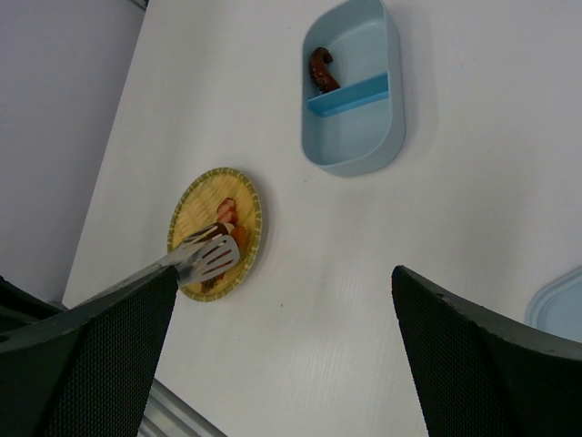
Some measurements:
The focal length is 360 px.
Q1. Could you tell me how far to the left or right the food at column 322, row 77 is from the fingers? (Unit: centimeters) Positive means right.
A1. 4.0

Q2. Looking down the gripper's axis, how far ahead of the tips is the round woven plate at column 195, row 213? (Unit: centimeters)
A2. 25.8

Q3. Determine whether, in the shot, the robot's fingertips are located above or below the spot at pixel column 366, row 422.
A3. above

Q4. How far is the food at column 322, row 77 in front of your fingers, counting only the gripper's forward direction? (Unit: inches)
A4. 11.9

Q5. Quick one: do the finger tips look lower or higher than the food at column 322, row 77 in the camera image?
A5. lower

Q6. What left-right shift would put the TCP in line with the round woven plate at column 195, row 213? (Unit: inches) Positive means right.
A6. -5.2

